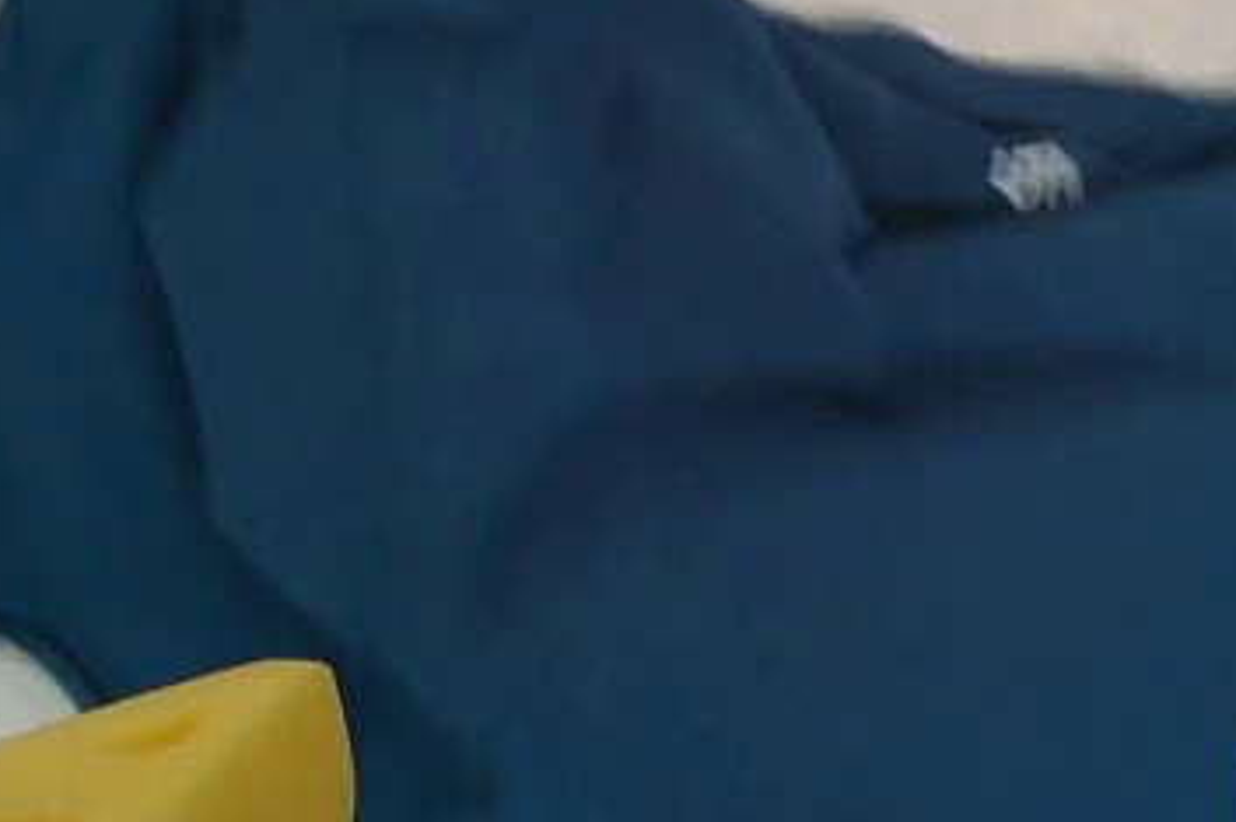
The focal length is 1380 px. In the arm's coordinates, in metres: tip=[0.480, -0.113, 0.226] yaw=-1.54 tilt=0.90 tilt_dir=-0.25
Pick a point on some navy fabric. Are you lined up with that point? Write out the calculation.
Navy fabric: at (800, 540)
Spot straight below the gripper: (468, 770)
Offset right in the picture ≈ 0.064 m
Offset up in the picture ≈ 0.045 m
Picture right, in the arm's axes = (cos(yaw), sin(yaw)) = (cos(-1.54), sin(-1.54)) = (0.031, -1.000)
Picture up, in the arm's axes = (-sin(yaw), cos(yaw)) = (1.000, 0.031)
Move = offset right · picture right + offset up · picture up = 0.064 · (0.031, -1.000) + 0.045 · (1.000, 0.031) = (0.047, -0.063) m
Goal = tip + move = (0.480, -0.113) + (0.047, -0.063) = (0.527, -0.176) m
Length of the move = √(0.047² + (-0.063)²) = 0.079 m
Lined up (within 0.02 m)? 0.079 ≥ 0.02, so no
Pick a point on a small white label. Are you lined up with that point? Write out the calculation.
Small white label: at (1034, 173)
Spot straight below the gripper: (468, 770)
Offset right in the picture ≈ 0.129 m
Offset up in the picture ≈ 0.141 m
Picture right, in the arm's axes = (cos(yaw), sin(yaw)) = (cos(-1.54), sin(-1.54)) = (0.031, -1.000)
Picture up, in the arm's axes = (-sin(yaw), cos(yaw)) = (1.000, 0.031)
Move = offset right · picture right + offset up · picture up = 0.129 · (0.031, -1.000) + 0.141 · (1.000, 0.031) = (0.145, -0.125) m
Goal = tip + move = (0.480, -0.113) + (0.145, -0.125) = (0.625, -0.238) m
Length of the move = √(0.145² + (-0.125)²) = 0.191 m
Lined up (within 0.02 m)? 0.191 ≥ 0.02, so no
